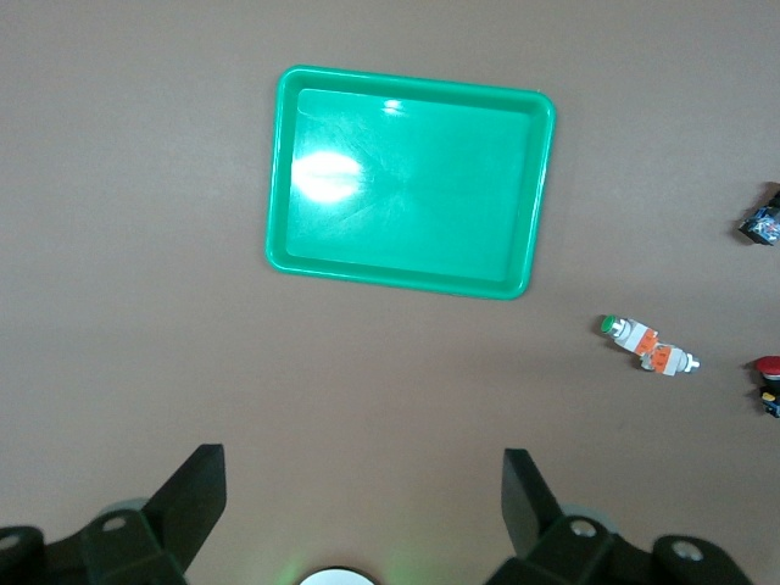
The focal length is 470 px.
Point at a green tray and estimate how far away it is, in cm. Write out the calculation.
Pixel: (407, 183)
Opposite edges: (272, 168), (541, 198)
Apparent size = sqrt((541 - 272)^2 + (198 - 168)^2) = 271 px
Actual size: about 33.4 cm
Distance = focal length * actual size / apparent size = 470 * 33.4 / 271 = 57.9 cm
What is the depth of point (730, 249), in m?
0.605
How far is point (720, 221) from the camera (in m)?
0.599
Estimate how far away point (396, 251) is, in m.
0.620
